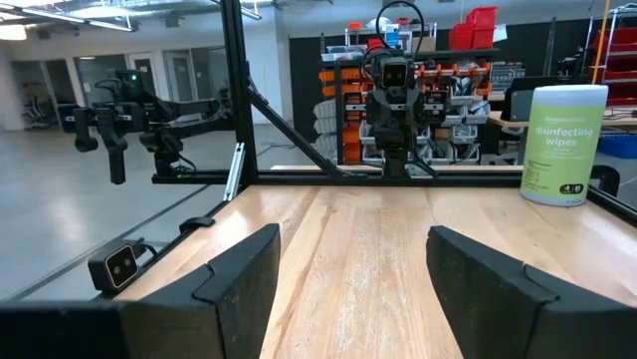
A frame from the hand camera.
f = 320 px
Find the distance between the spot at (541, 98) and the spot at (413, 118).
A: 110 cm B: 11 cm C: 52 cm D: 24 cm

D

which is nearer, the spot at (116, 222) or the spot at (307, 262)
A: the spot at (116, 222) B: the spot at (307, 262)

B

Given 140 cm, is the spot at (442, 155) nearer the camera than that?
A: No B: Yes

A

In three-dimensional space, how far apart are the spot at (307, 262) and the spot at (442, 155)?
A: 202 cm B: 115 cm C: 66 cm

A

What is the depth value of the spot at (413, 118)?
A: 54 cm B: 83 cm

A

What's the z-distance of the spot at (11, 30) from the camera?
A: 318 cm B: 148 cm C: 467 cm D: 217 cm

C

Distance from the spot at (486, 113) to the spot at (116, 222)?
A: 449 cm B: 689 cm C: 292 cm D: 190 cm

C

